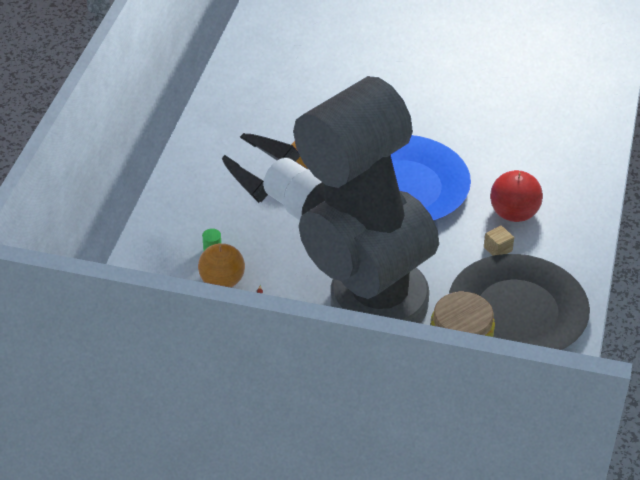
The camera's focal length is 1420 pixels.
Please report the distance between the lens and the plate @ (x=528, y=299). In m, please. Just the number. 2.08
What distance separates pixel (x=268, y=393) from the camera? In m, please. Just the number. 1.50
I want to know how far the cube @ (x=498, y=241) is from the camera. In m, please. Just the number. 2.12
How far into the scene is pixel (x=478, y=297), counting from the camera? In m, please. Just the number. 1.92
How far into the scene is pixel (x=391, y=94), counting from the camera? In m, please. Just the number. 1.88
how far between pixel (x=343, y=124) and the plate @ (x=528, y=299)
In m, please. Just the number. 0.43
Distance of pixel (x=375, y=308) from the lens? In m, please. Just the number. 2.02
